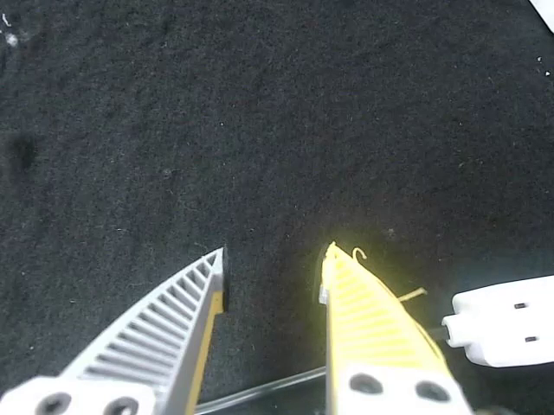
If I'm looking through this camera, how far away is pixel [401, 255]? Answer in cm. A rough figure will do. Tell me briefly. 17 cm from the camera.
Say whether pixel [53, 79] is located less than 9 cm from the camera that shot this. No.
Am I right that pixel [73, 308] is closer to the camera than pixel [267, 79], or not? Yes.
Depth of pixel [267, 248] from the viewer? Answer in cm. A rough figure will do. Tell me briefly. I'd say 18 cm.
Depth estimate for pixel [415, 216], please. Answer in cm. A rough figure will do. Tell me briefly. I'd say 18 cm.
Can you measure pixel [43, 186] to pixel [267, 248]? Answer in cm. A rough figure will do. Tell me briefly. ~11 cm
